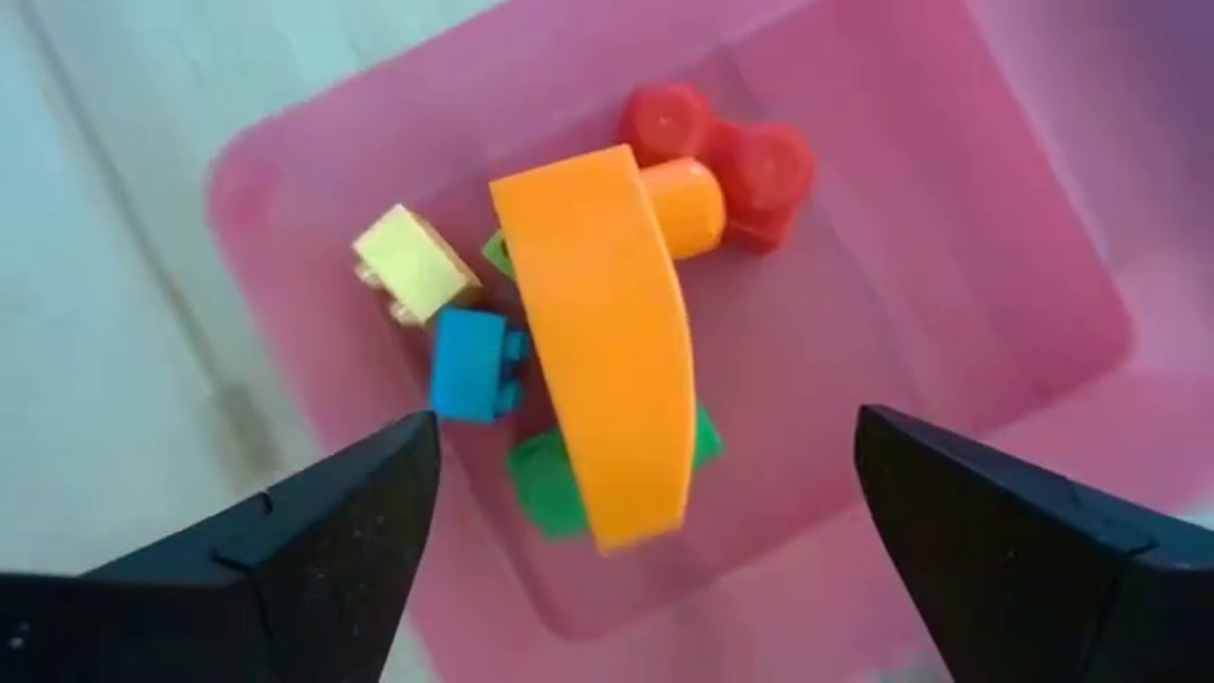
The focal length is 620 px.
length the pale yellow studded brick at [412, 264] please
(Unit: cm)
Best guess, 3.2 centimeters.
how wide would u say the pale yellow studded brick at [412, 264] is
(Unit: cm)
2.3 centimeters wide.
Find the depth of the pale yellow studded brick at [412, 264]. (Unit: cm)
Somewhere near 18.2 centimeters.
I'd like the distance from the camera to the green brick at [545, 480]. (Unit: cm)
Estimated at 17.7 centimeters.
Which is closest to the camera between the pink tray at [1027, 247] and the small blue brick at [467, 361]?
That would be the small blue brick.
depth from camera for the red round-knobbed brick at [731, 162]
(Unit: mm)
About 182 millimeters.
